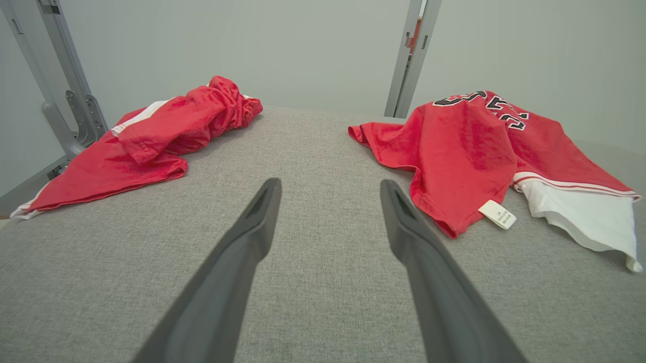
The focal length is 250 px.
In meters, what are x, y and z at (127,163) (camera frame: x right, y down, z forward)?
(-0.233, -0.011, 0.288)

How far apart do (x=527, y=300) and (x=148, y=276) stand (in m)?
0.31

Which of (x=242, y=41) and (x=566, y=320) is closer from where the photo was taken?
(x=566, y=320)

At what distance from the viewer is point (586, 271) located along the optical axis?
0.715 ft

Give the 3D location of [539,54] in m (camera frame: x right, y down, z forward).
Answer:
(0.631, -0.346, 0.684)

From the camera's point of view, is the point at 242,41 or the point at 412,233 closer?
the point at 412,233

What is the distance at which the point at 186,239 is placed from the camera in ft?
0.70

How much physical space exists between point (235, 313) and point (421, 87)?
824 mm

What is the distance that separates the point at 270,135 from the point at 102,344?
0.922ft

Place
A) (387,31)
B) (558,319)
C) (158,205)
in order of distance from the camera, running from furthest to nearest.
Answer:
1. (387,31)
2. (158,205)
3. (558,319)

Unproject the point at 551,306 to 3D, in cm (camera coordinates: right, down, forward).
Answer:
(19.0, 11.1, 19.3)

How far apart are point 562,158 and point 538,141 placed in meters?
0.04

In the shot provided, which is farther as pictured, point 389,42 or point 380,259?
point 389,42

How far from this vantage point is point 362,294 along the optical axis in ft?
0.62

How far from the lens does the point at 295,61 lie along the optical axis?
72.3 cm

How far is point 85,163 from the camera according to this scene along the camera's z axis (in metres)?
0.29

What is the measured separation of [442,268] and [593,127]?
1.17 meters

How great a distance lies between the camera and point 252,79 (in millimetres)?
759

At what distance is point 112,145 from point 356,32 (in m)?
0.63

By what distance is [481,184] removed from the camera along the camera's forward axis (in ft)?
0.93

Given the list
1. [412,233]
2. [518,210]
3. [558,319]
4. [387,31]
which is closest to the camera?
[412,233]

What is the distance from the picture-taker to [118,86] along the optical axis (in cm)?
78.3

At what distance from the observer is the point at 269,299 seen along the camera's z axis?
18.2 centimetres
